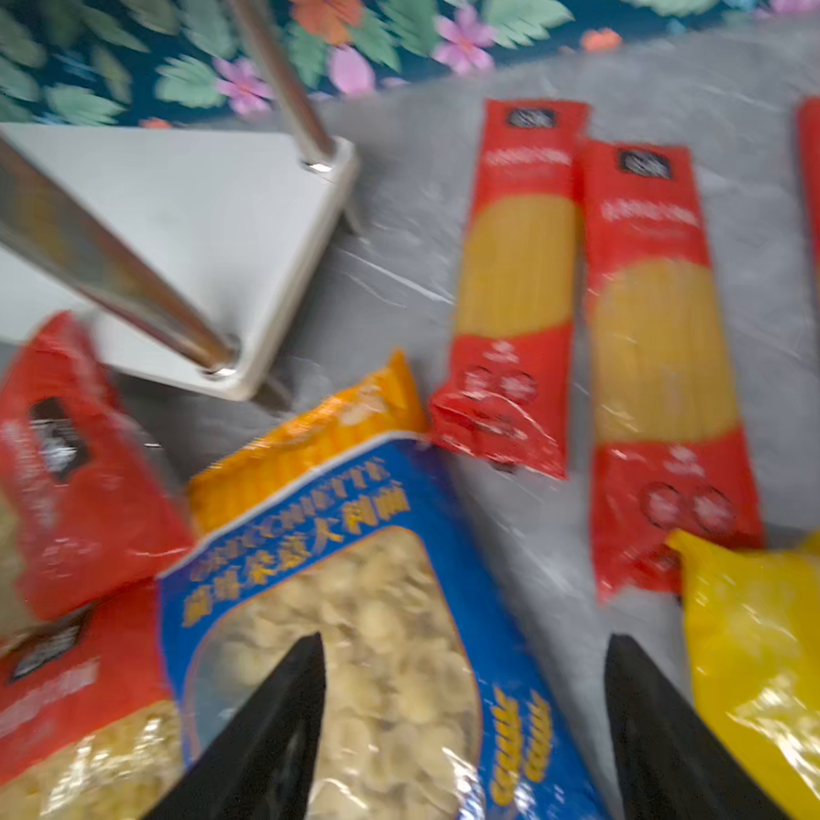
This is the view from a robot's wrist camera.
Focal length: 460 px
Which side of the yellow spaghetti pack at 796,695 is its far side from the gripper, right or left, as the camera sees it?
Right

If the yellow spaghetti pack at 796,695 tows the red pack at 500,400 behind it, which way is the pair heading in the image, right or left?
Right

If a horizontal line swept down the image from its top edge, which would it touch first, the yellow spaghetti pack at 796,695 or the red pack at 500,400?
The red pack

